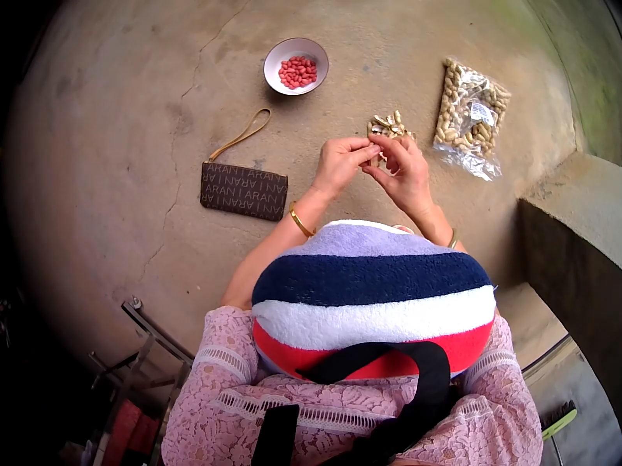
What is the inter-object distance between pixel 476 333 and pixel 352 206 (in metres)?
0.40

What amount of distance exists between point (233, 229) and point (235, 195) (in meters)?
0.10

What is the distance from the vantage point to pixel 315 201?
1.046 feet

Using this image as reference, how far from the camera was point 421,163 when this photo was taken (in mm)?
291

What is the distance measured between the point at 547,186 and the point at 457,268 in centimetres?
57.2

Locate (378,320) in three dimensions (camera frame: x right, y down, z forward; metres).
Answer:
(0.048, 0.063, 0.159)

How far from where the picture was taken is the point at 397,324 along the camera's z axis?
15.7 cm

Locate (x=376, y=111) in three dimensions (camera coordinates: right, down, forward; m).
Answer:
(0.125, -0.243, 0.421)

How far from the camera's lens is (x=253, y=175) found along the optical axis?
0.47m

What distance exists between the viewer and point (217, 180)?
18.75 inches

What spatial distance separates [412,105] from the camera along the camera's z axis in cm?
40.9

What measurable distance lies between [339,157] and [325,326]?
0.22 m

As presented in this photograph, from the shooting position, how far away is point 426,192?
305 millimetres

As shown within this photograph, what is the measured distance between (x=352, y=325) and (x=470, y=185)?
505 millimetres

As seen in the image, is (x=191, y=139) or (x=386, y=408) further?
(x=191, y=139)

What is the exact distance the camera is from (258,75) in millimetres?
398

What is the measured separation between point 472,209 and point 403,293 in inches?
19.00

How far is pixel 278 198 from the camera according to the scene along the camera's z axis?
0.50m

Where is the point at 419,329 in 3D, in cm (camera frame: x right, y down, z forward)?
(7.8, 7.2, 15.3)

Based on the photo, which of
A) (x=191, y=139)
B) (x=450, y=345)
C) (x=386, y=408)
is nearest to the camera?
(x=450, y=345)

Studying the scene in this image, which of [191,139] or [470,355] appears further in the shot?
[191,139]

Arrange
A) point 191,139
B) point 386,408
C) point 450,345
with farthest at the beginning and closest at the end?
point 191,139 → point 386,408 → point 450,345

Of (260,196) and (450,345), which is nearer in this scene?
(450,345)
